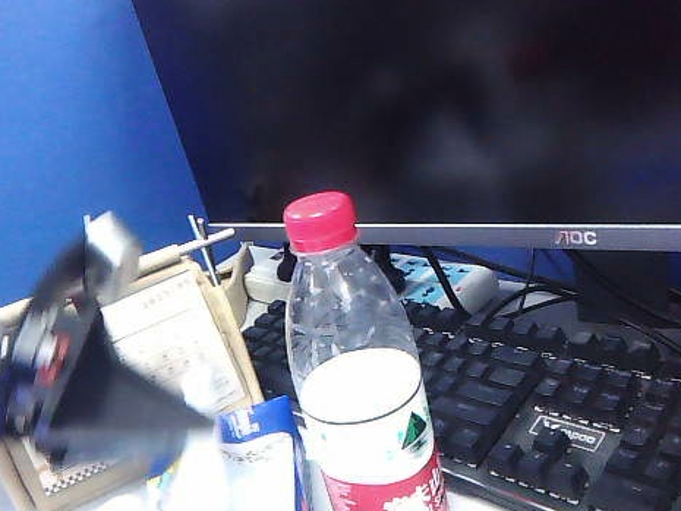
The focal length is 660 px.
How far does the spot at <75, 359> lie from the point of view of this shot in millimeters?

Around 324 millimetres.

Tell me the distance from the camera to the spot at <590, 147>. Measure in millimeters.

Around 369 millimetres.

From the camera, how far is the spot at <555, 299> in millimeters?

Around 567 millimetres.

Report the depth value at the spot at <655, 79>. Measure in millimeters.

Around 336 millimetres.

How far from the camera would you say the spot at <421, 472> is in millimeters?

Around 332 millimetres.

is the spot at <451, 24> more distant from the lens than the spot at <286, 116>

No.

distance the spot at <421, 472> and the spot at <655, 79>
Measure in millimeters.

Around 228 millimetres.

